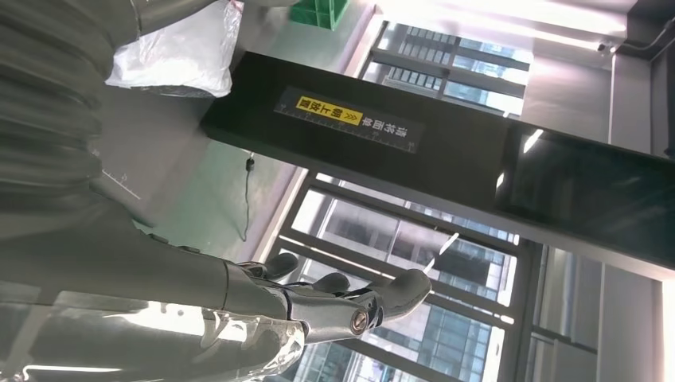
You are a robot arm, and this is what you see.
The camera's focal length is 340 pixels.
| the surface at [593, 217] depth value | 13.4 inches |
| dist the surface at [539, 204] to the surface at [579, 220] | 1.6 inches |
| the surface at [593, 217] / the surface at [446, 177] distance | 5.9 inches |
